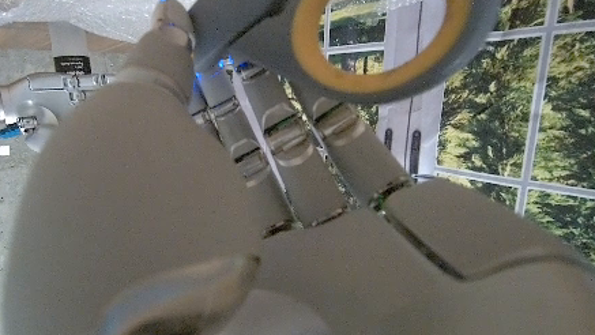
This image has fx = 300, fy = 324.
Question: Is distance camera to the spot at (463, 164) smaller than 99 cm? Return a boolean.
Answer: true

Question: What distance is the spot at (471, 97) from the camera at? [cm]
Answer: 53.5 cm

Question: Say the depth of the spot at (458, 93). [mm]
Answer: 541 mm

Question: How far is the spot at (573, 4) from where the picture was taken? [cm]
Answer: 46.3 cm

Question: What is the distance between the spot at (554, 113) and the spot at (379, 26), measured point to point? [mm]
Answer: 280 mm

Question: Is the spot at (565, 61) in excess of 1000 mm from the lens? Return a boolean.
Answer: false

